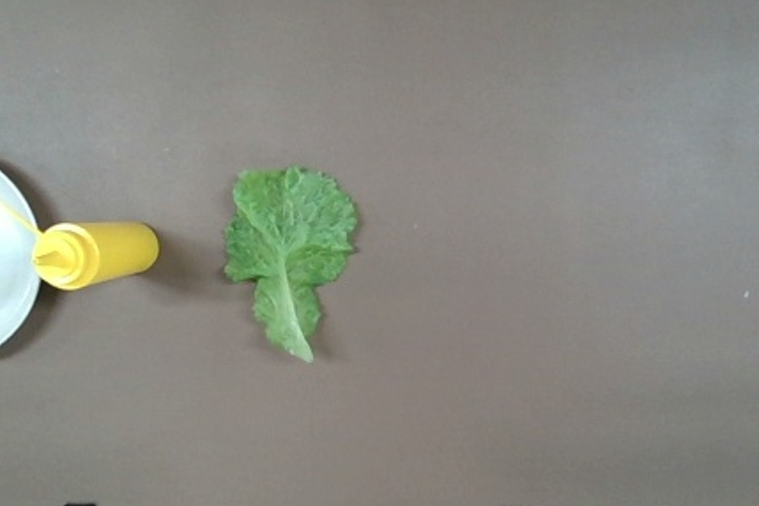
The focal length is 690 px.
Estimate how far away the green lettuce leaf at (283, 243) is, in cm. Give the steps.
True size ≈ 13.7 cm
Edge pixels: (257, 316), (311, 170)
Apparent size = √((311 − 257)² + (316 − 170)²) = 156 px
Depth = focal length × true size ÷ apparent size = 690 × 13.7 ÷ 156 = 60.6 cm
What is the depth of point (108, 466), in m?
0.645
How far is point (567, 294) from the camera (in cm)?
60.8
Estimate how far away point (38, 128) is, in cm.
62.1
